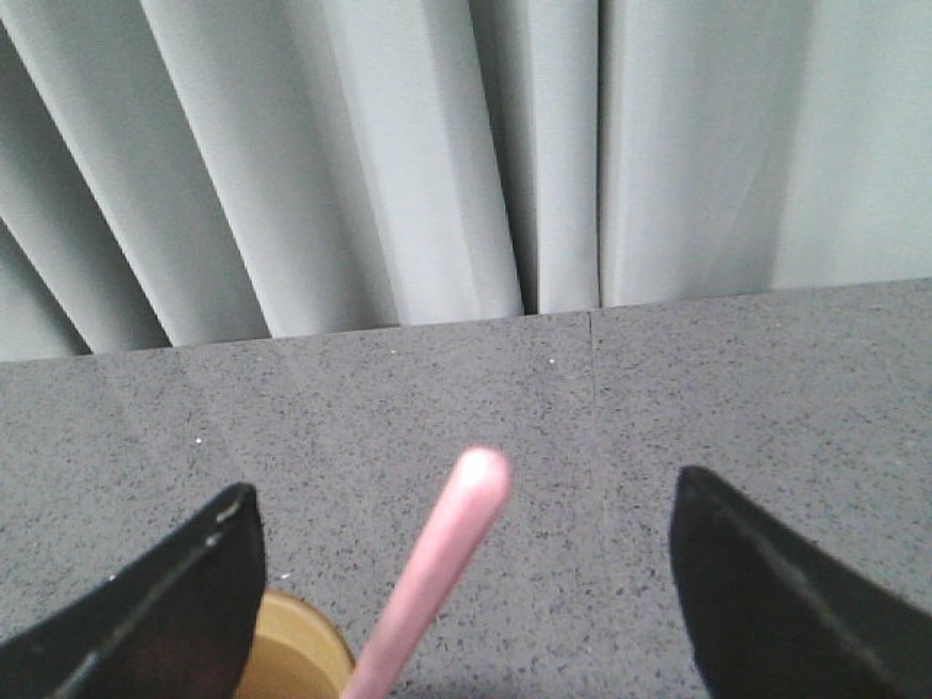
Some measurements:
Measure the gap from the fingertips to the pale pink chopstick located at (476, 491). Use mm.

Approximately 20 millimeters.

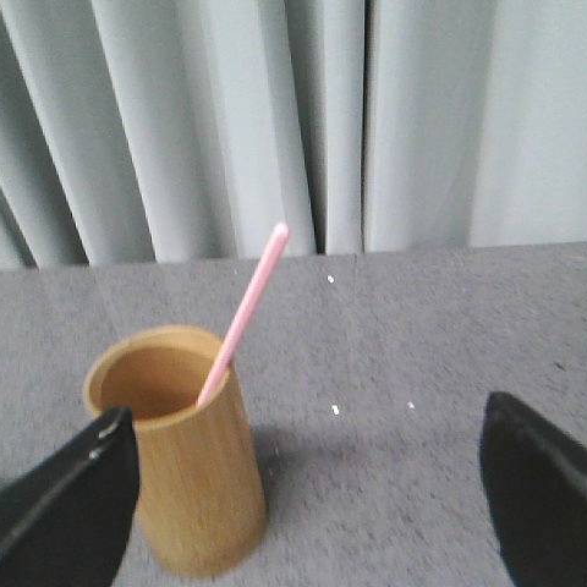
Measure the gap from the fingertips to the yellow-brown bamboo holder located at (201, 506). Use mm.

Approximately 240 millimeters.

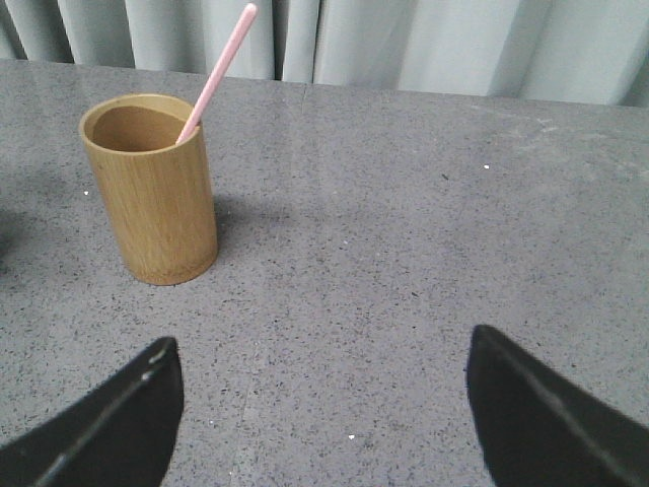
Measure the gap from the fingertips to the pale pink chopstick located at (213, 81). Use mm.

Approximately 255 millimeters.

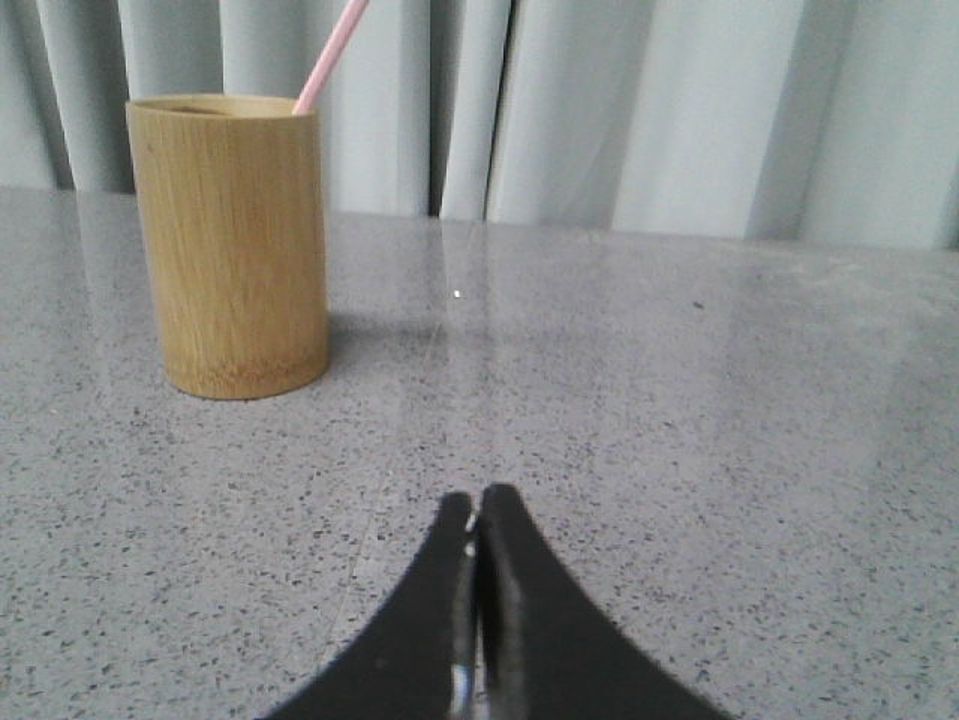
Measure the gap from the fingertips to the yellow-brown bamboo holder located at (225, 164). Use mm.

Approximately 233 millimeters.

